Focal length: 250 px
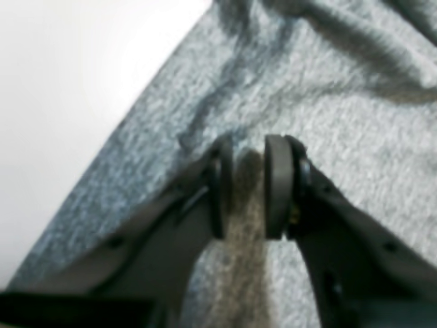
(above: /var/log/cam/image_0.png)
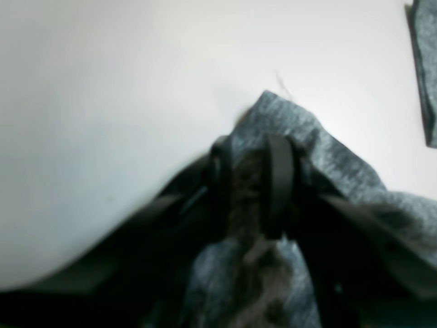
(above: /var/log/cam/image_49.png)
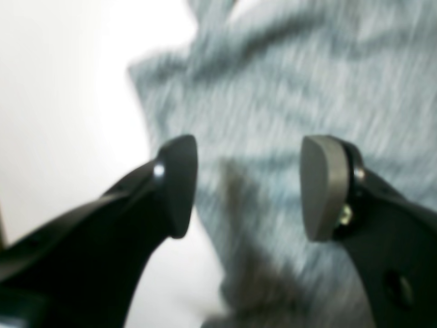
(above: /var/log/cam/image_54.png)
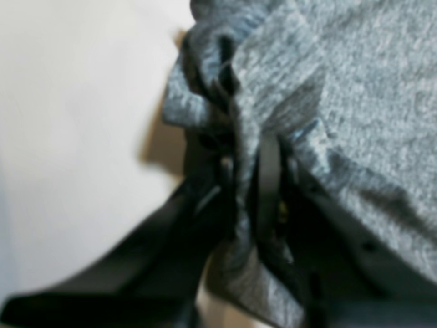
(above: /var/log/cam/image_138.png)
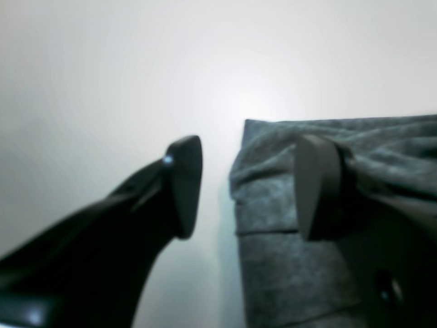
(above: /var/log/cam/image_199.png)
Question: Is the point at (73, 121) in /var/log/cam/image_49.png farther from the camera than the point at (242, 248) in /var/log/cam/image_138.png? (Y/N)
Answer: Y

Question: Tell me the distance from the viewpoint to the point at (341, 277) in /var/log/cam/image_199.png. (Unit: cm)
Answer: 15.4 cm

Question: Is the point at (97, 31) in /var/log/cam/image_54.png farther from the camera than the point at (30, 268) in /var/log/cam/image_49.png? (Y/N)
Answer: Y

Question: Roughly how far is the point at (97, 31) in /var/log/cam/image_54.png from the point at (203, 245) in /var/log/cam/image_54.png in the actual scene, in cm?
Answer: 21.0 cm

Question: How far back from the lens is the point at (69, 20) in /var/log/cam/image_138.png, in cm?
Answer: 12.9 cm

